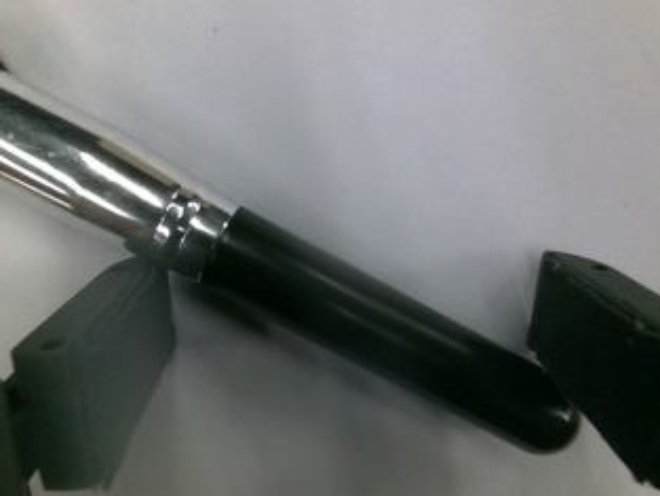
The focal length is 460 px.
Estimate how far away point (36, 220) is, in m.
0.100
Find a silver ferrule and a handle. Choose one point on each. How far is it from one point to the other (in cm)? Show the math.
Silver ferrule: pixel (15, 138), depth ≈ 8.2 cm
Handle: pixel (336, 304), depth ≈ 8.6 cm
Gap in the image plane ≈ 6.6 cm
Depth gap = 8.6 - 8.2 = 0.4 cm
Distance = √(gap in the image plane² + depth gap²) = √(6.6² + 0.4²) = 6.6 cm
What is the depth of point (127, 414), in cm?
7.0
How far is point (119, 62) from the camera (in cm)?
9.7
